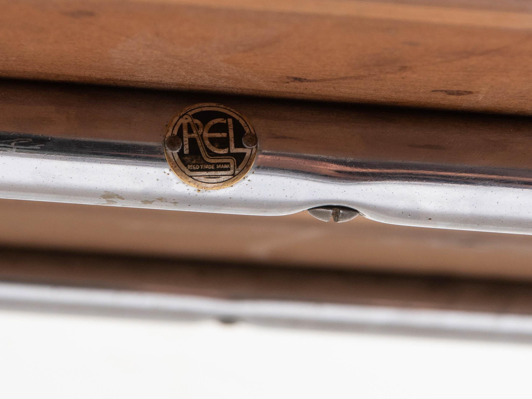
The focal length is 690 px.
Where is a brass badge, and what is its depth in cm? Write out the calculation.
Position in the image: (210, 146)
Edge pixels: (164, 138), (255, 153)
Apparent span = √((255 − 164)² + (153 − 138)²) = 92 px
Real span ≈ 2.5 cm
Distance from the camera = focal length × real span / apparent span = 690 × 2.5 / 92 = 18.8 cm
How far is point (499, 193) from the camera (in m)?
0.195
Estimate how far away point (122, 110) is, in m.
0.189
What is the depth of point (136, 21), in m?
0.161
